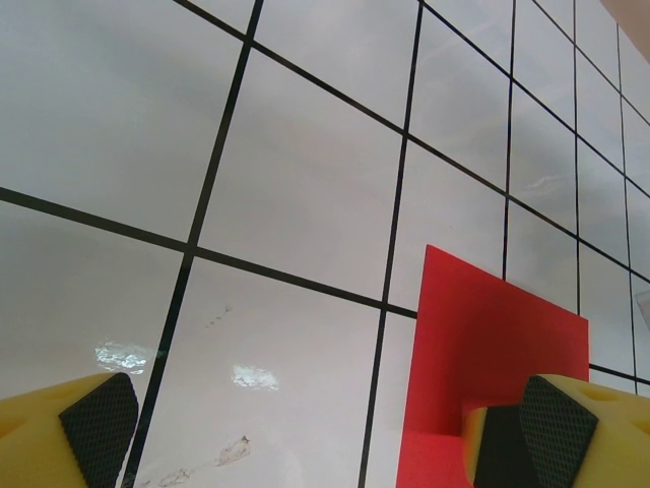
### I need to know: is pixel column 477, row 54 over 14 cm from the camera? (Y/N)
Y

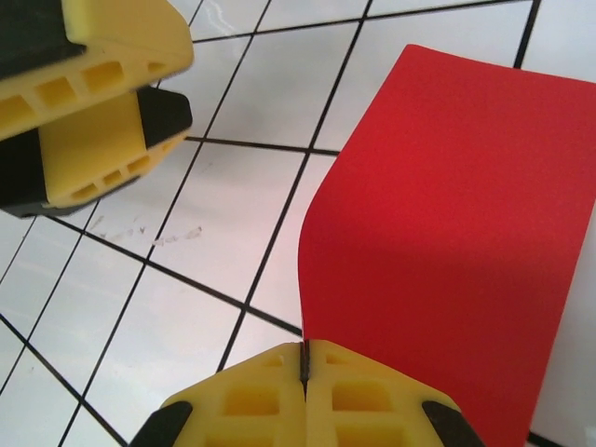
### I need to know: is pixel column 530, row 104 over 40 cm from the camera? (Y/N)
N

